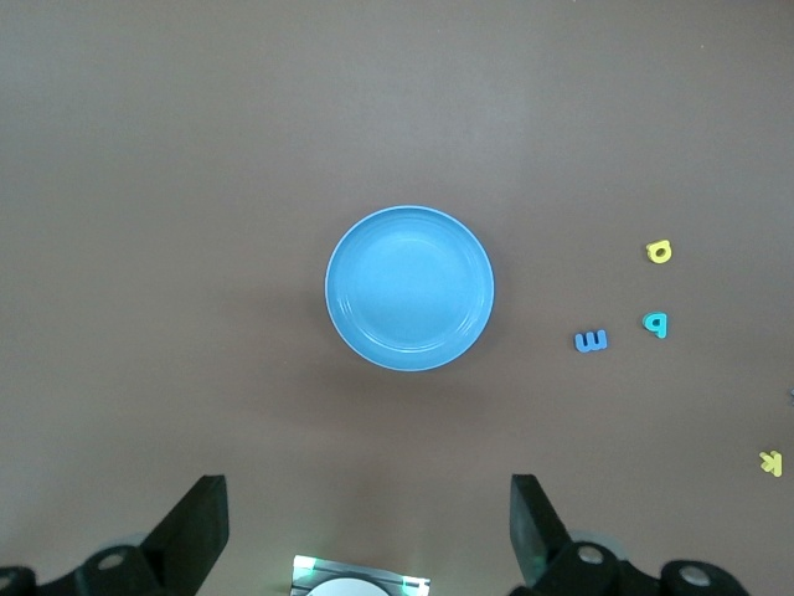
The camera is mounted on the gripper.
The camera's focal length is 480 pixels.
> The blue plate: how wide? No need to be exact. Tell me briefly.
Around 197 mm across.
